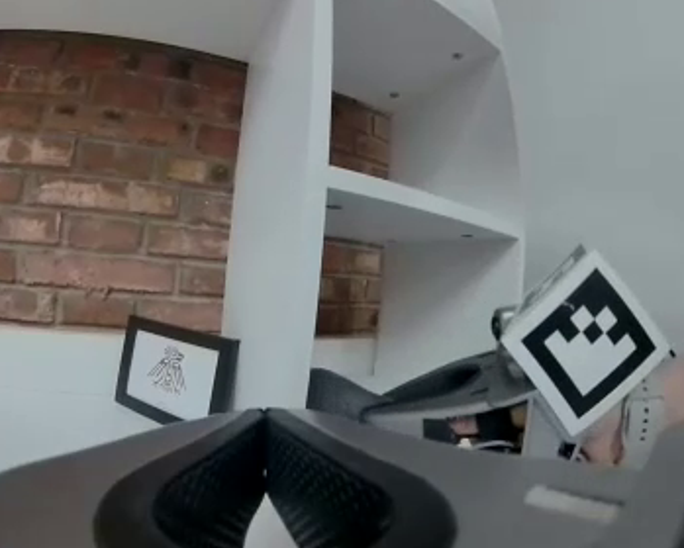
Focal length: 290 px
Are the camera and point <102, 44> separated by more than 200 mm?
yes
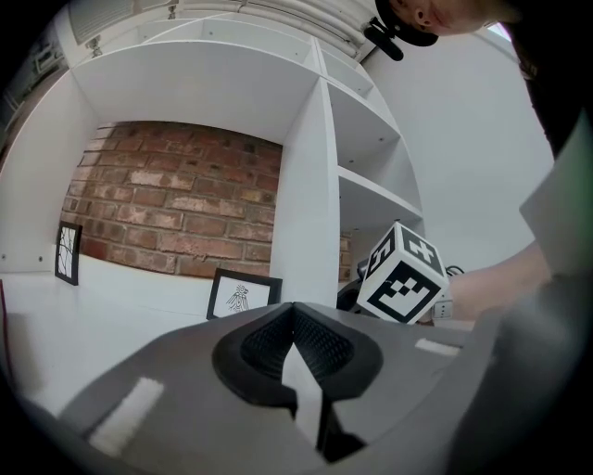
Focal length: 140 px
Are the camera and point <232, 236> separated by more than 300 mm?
yes
